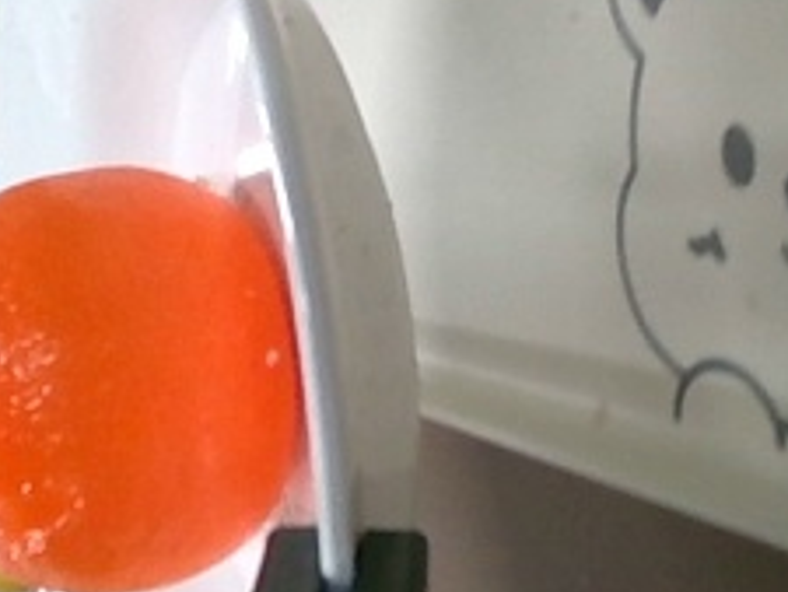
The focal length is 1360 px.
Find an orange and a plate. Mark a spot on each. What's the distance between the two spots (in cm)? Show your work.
Orange: at (103, 306), depth ≈ 21.5 cm
Plate: at (159, 43), depth ≈ 26.7 cm
Gap across the image ≈ 4.5 cm
Depth gap = 26.7 - 21.5 = 5.2 cm
Distance = sqrt(gap across the image^2 + depth gap^2) = sqrt(4.5^2 + 5.2^2) = 6.9 cm
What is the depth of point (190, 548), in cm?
21.9
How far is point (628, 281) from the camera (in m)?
0.257
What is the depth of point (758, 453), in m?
0.225
